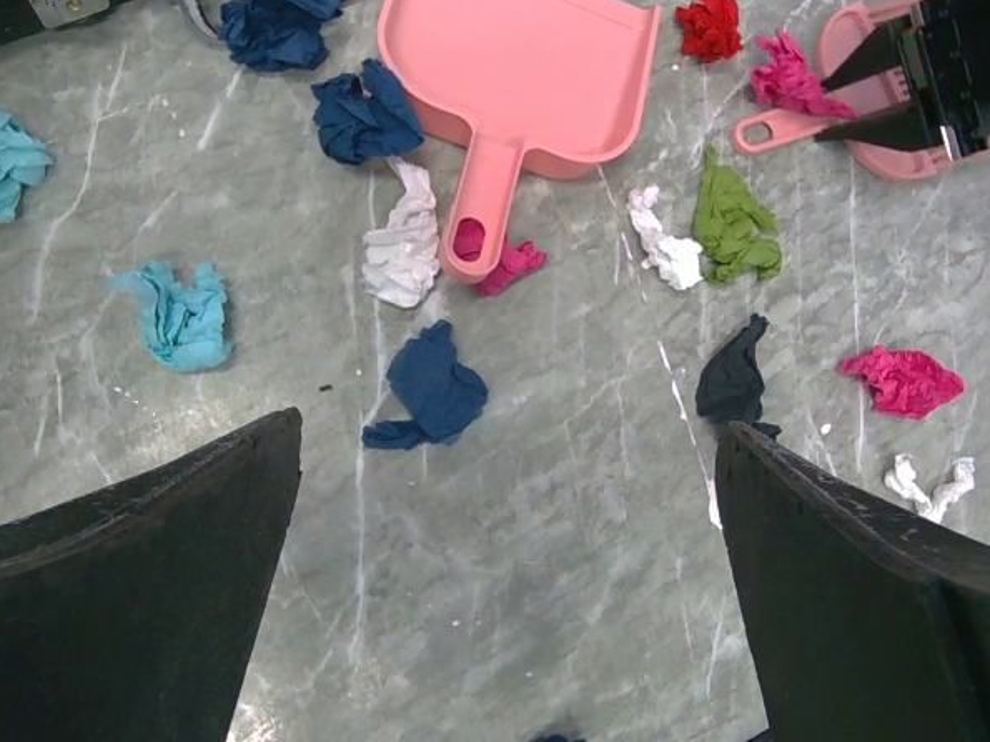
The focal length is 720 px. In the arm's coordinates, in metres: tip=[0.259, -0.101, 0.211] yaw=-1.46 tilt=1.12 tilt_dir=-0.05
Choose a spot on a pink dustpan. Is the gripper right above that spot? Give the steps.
Pink dustpan: at (514, 50)
Going straight down, the gripper lands at: (391, 466)
Error right in the picture ~ 0.053 m
Error up in the picture ~ 0.223 m
Picture right, in the arm's axes = (cos(yaw), sin(yaw)) = (cos(-1.46), sin(-1.46)) = (0.111, -0.994)
Picture up, in the arm's axes = (-sin(yaw), cos(yaw)) = (0.994, 0.111)
Move = error right * picture right + error up * picture up = 0.053 * (0.111, -0.994) + 0.223 * (0.994, 0.111) = (0.228, -0.028) m
Target = tip + move = (0.259, -0.101) + (0.228, -0.028) = (0.487, -0.129) m
Length of the move = sqrt(0.228**2 + (-0.028)**2) = 0.230 m
Lined up (within 0.02 m)? 0.230 >= 0.02, so no
